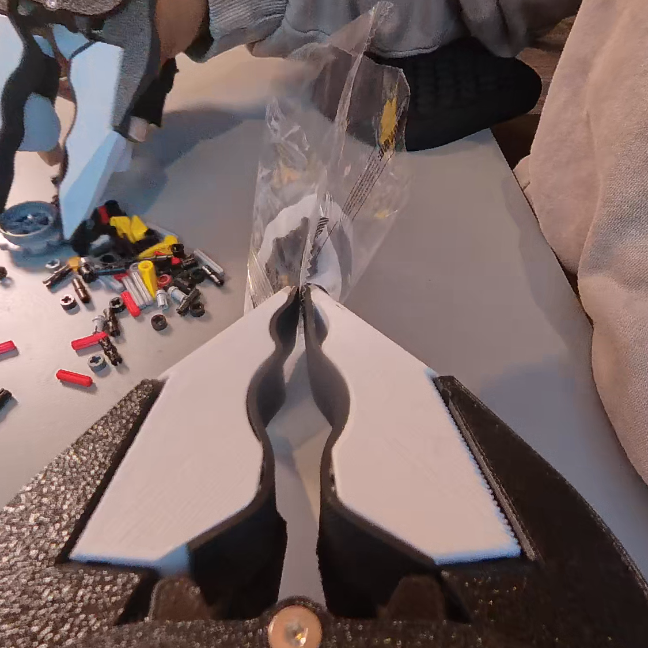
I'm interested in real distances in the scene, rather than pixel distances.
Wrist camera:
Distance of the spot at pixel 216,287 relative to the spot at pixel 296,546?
approx 13.7 centimetres
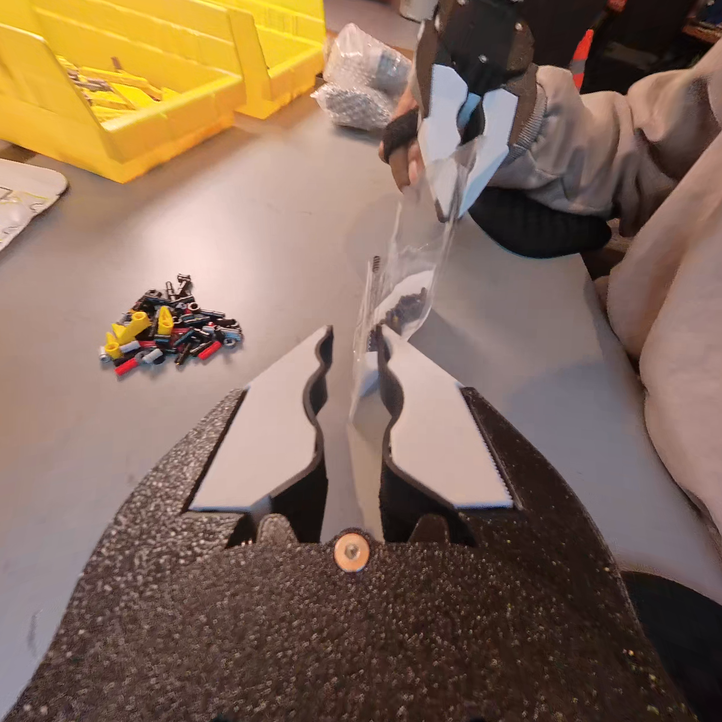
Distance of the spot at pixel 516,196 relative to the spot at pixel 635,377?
approx 24.0 centimetres
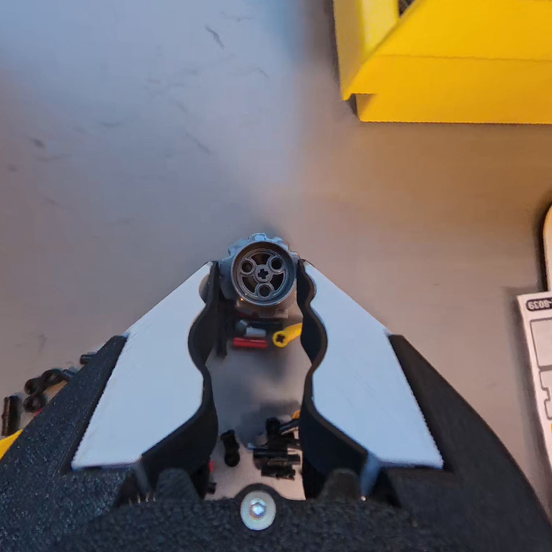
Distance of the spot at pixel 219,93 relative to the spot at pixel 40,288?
approx 13.0 centimetres
